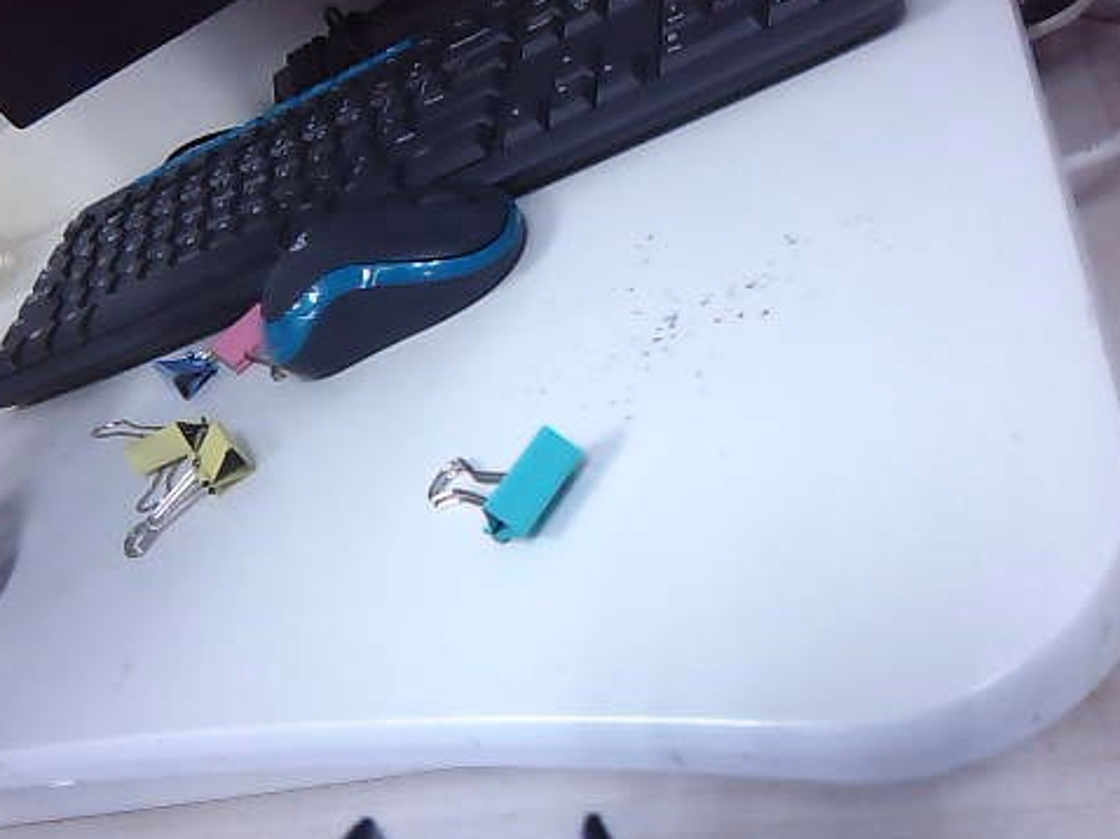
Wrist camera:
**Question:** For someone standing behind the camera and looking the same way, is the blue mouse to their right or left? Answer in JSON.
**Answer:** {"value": "left"}

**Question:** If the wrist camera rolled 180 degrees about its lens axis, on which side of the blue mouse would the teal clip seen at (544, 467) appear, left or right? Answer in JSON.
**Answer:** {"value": "left"}

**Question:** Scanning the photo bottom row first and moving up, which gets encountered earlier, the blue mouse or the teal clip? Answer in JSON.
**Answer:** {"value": "the teal clip"}

